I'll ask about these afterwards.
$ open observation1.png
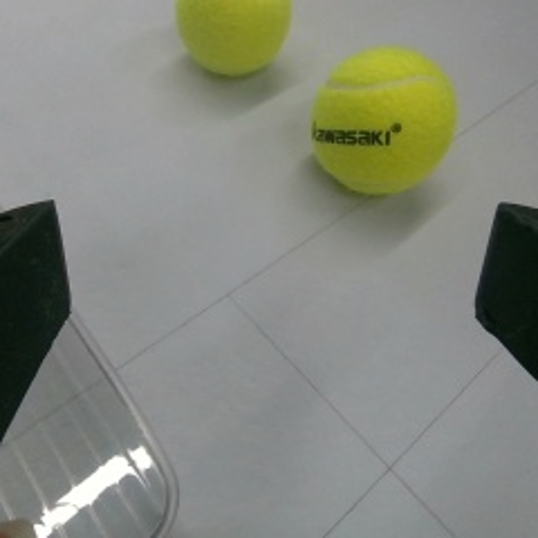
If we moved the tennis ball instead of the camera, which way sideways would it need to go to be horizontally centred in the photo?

left

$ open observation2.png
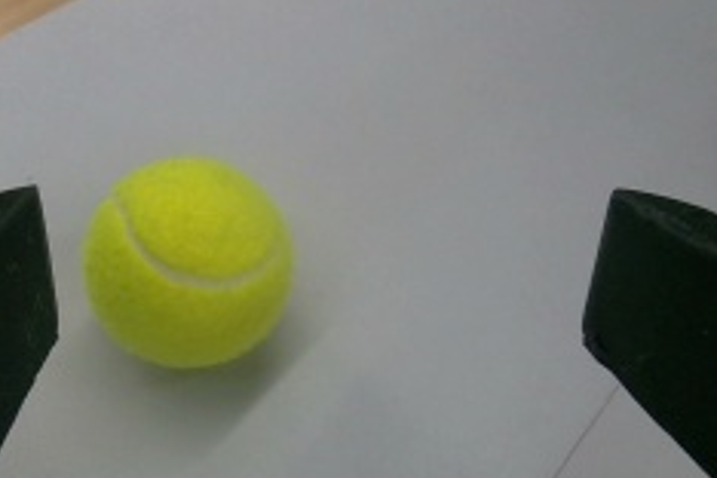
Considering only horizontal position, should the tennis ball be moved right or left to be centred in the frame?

right

